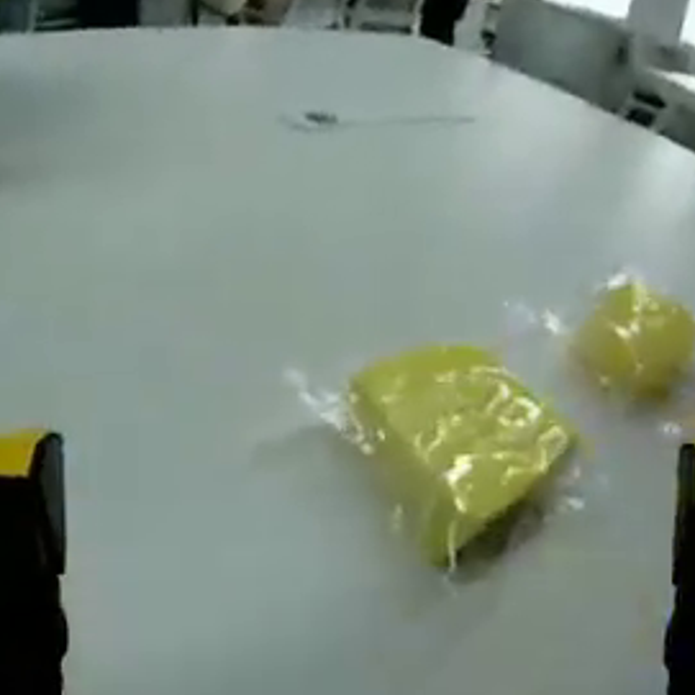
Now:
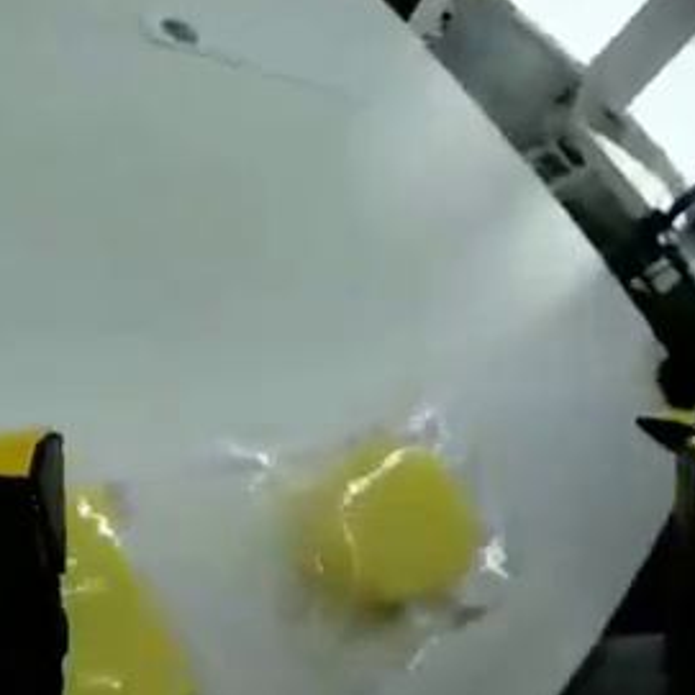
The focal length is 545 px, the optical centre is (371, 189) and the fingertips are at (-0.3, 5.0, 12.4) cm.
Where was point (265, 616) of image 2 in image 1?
[588, 415]
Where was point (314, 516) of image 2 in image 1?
[588, 348]
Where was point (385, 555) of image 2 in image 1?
[653, 355]
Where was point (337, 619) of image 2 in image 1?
[622, 407]
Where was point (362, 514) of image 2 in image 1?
[633, 329]
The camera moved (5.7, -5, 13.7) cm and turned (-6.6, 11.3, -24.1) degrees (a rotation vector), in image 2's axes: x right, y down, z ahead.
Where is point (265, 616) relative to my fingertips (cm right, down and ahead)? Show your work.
Match in image 1: (588, 415)
Lens distortion: too large to triangulate
Depth by eye ≈ 16.8 cm
Right of the camera ≈ -4.3 cm
Down from the camera ≈ 17.4 cm
From the fingertips = (right, down, depth) - fingertips = (-4.3, 17.4, 16.8) - (-0.3, 5.0, 12.4) = (-4.0, 12.4, 4.4) cm
Between the fingers? no
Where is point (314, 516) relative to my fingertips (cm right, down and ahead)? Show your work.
Match in image 1: (588, 348)
Lens distortion: too large to triangulate
Depth by eye ≈ 20.1 cm
Right of the camera ≈ -2.4 cm
Down from the camera ≈ 13.9 cm
From the fingertips = (right, down, depth) - fingertips = (-2.4, 13.9, 20.1) - (-0.3, 5.0, 12.4) = (-2.1, 8.9, 7.7) cm
Between the fingers? no
